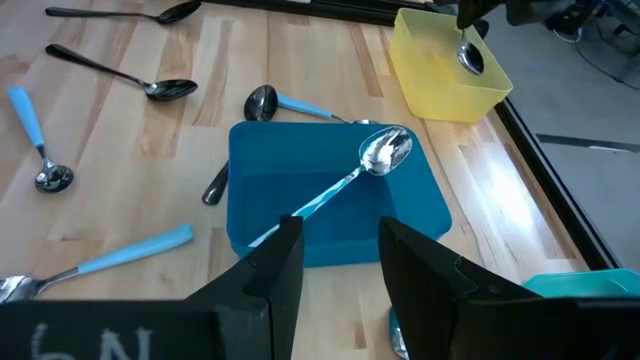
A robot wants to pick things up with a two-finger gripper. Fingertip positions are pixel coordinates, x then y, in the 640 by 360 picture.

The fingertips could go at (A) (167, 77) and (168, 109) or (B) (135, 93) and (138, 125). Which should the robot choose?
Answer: A

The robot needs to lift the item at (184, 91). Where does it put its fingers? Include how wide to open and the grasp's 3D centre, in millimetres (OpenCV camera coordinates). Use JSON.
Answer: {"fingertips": [[172, 76], [173, 110]], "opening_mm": 63, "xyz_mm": [-172, -104, 387]}

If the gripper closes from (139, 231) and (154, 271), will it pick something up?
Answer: Yes

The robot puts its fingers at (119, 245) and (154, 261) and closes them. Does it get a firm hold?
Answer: No

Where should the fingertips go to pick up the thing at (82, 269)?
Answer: [[131, 237], [141, 272]]

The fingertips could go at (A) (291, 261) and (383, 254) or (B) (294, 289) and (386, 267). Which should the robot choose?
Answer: A

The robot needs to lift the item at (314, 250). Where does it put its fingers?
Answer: [[343, 240], [350, 272]]

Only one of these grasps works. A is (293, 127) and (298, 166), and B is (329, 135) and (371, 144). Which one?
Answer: A

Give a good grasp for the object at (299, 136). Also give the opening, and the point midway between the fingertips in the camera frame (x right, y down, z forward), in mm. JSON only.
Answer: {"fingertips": [[317, 191], [360, 201]], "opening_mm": 45, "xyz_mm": [21, 18, 335]}

